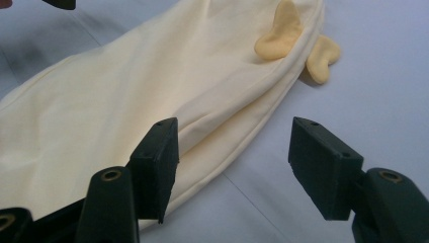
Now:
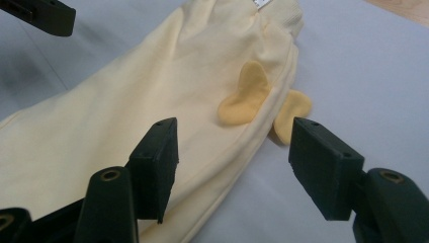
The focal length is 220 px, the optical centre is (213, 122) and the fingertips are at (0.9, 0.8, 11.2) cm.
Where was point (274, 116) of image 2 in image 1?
[307, 55]
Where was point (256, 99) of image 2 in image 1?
[290, 36]
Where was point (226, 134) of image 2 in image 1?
[260, 68]
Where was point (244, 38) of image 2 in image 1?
out of view
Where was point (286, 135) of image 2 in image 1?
[318, 73]
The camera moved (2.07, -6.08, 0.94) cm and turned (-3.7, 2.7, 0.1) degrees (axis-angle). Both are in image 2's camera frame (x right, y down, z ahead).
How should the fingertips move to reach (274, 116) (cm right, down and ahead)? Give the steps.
Match in image 1: (307, 55)
Lens distortion: small
With the camera's turn undone = (307, 55) rotated by (3.7, -2.7, -0.1) degrees = (297, 40)
Disparity in y = 40 - 116 = -76 px
Pixels from centre = 40 - 122 = -82 px
Depth = (focal length × move down - pixels from centre × move ahead) / disparity = (220 × (-6.08) - (-82) × 0.94) / (-76) = (-1337.6 - (-77.08)) / (-76) = -1260.52 / (-76) = 16.6 cm
Right of the camera = (x - centre x) × depth / focal length = (274 - 213) × 16.6 / 220 = 4.6 cm
Down from the camera = (y - centre y) × depth / focal length = (116 - 122) × 16.6 / 220 = -0.5 cm
Offset = (right, down, depth) - fingertips = (4.6, -0.5, 16.6) - (0.9, 0.8, 11.2) = (3.7, -1.3, 5.4) cm
Would the fingertips close on that exact spot? no
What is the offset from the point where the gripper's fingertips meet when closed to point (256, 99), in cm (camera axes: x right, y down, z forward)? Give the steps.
Match in image 1: (290, 36)
Lens distortion: small
With the camera's turn undone = (290, 36) rotated by (3.7, -2.7, -0.1) degrees = (280, 21)
Disparity in y = 21 - 99 = -78 px
Pixels from centre = 21 - 122 = -101 px
Depth = (focal length × move down - pixels from centre × move ahead) / disparity = (220 × (-6.08) - (-101) × 0.94) / (-78) = (-1337.6 - (-94.94)) / (-78) = -1242.66 / (-78) = 15.9 cm
Right of the camera = (x - centre x) × depth / focal length = (256 - 213) × 15.9 / 220 = 3.1 cm
Down from the camera = (y - centre y) × depth / focal length = (99 - 122) × 15.9 / 220 = -1.7 cm
Offset = (right, down, depth) - fingertips = (3.1, -1.7, 15.9) - (0.9, 0.8, 11.2) = (2.2, -2.5, 4.7) cm
Would the fingertips close on that exact spot? no
